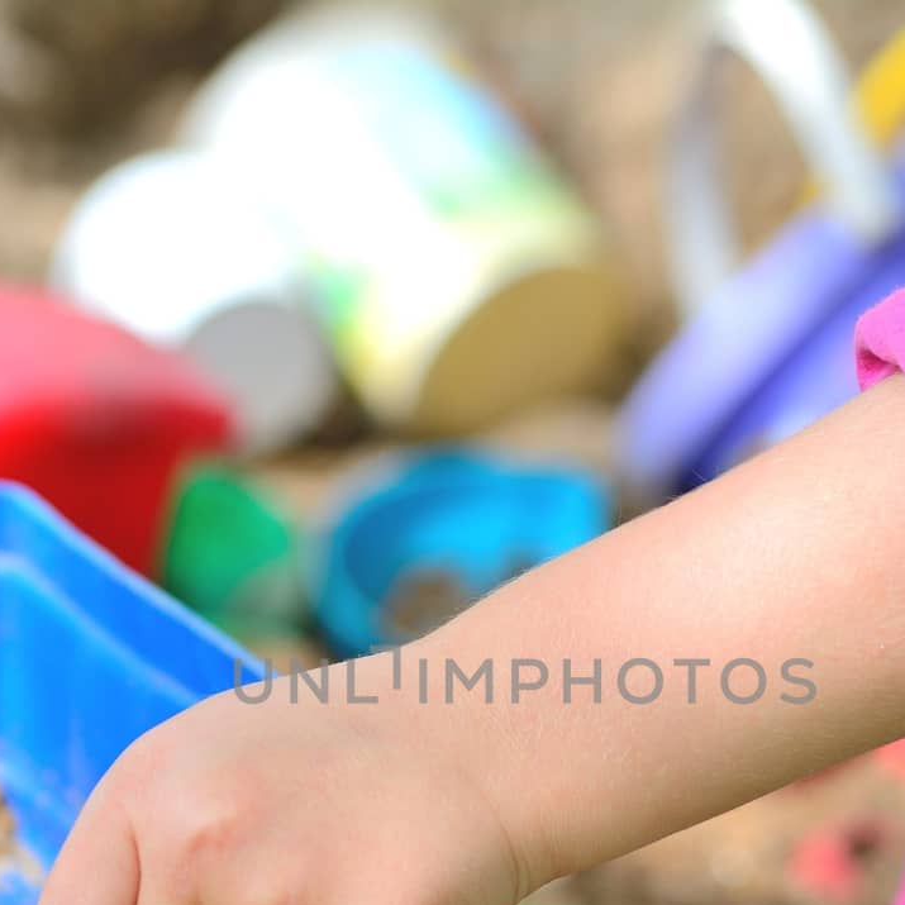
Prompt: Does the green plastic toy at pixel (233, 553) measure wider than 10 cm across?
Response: No.

